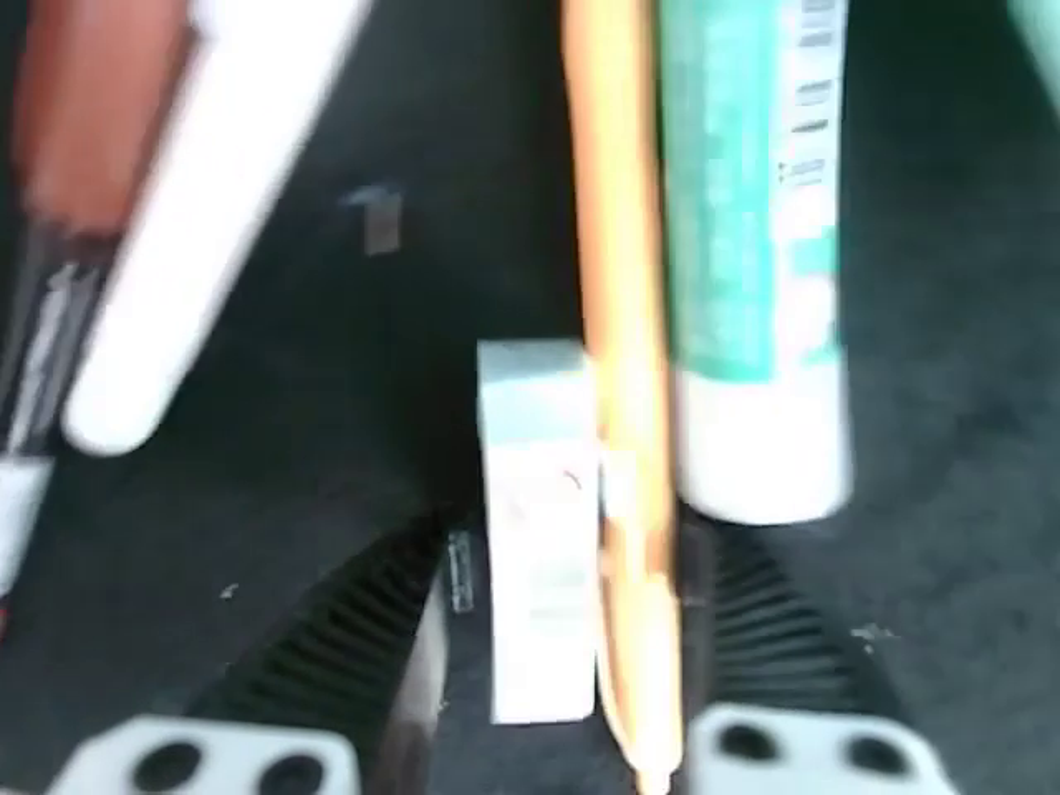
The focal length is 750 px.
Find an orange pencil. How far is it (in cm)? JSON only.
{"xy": [621, 332], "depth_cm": 11.5}
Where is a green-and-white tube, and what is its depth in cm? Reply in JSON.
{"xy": [754, 249], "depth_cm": 10.3}
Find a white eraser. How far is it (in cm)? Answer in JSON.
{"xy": [539, 530], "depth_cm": 12.0}
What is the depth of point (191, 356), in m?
0.121
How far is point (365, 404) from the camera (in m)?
0.127
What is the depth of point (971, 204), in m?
0.115
